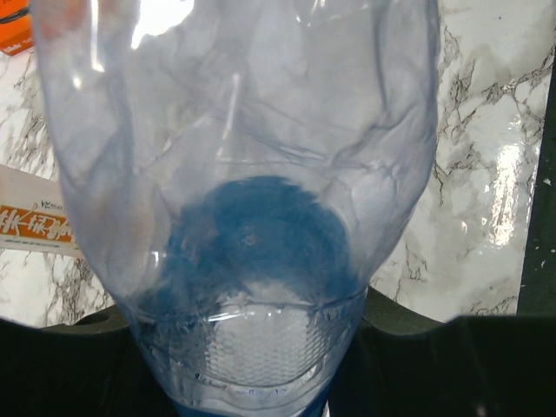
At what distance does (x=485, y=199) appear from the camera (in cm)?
25.7

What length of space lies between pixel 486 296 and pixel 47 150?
49.7cm

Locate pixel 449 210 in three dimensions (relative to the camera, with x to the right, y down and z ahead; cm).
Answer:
(13.2, -0.2, 26.3)

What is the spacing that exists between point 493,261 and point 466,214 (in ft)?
0.128

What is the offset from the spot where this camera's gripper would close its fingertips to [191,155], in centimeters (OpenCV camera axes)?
(-9.3, -8.3, 23.1)

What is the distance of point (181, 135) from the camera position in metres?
0.395

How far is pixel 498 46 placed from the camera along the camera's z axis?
0.277 m

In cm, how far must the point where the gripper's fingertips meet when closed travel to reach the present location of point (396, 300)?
15.7

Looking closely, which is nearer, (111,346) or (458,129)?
(111,346)

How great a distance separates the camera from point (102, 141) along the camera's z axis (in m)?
0.409

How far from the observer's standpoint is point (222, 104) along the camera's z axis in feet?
1.301

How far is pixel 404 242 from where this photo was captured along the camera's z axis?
269mm

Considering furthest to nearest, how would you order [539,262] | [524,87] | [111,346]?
[524,87], [539,262], [111,346]

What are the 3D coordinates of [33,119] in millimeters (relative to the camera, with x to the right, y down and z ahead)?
(-326, -123, 445)

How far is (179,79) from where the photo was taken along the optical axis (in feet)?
1.334

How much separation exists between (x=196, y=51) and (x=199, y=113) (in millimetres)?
77

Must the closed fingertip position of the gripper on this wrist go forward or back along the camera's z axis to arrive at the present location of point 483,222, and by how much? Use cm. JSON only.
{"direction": "forward", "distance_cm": 10.5}

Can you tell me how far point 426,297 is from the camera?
0.256 metres

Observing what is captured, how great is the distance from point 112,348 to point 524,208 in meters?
0.284

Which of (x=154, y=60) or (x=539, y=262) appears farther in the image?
(x=154, y=60)

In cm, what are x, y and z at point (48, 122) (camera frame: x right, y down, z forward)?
(-29.6, -11.5, 42.8)

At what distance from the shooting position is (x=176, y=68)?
16.06 inches

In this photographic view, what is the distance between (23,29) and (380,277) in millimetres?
559

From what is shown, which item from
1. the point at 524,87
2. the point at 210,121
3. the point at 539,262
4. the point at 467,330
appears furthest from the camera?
the point at 210,121

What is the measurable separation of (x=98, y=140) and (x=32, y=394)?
0.429 meters

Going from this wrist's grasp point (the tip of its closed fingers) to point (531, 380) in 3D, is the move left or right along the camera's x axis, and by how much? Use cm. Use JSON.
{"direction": "right", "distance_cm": 2.9}
